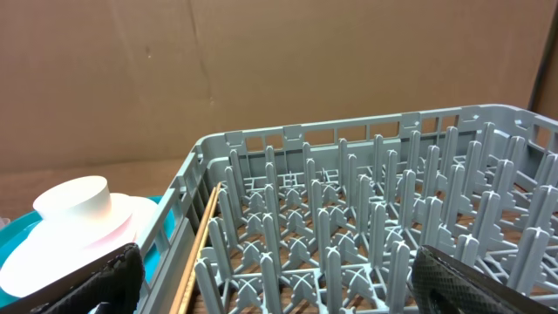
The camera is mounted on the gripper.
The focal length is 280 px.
After a left-right mirror of this image, would the part of the grey dish rack located at (475, 160) sit in the right or left half? Format: JSON
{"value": "left"}
When listing objects in order starting from the image's left edge, does the thin tan stick located at (179, 296) come before or after the gripper? Format: JSON
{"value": "before"}
